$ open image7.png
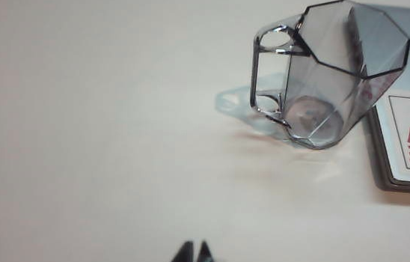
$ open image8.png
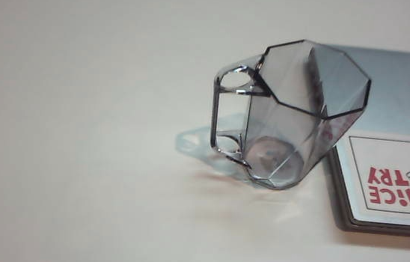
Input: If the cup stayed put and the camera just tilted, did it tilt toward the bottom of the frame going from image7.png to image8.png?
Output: no
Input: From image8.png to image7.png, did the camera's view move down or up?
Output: down
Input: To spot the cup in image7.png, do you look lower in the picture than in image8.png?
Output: no
